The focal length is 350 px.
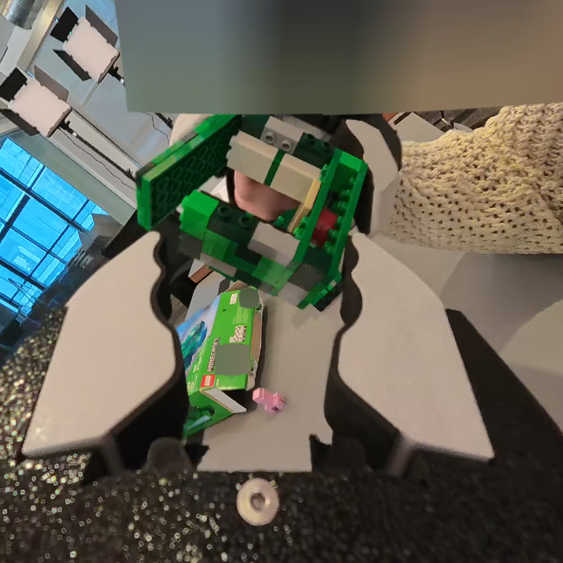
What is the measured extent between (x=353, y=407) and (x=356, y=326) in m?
0.021

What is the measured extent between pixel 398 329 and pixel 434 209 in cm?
25.5

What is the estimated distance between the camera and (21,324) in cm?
444.6

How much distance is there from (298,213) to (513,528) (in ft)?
0.350

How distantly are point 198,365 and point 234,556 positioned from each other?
0.541 m

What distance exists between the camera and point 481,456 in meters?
0.064

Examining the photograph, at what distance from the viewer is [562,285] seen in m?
0.331

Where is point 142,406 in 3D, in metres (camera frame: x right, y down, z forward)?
(-0.027, 0.023, 0.066)

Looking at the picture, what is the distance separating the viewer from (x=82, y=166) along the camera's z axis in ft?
12.721

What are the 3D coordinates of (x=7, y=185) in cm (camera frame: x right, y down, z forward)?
(-357.9, -126.5, 416.7)

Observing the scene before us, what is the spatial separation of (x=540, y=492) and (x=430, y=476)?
0.053 feet

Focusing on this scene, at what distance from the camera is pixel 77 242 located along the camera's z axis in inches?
184.63

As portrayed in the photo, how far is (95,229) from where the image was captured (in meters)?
4.006

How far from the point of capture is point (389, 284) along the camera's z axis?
10.2 cm

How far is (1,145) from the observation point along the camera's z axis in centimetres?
383.8

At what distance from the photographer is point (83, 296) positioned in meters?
0.089

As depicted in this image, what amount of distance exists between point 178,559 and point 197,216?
3.68 inches

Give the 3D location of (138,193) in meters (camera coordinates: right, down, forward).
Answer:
(-0.052, -0.032, 0.119)
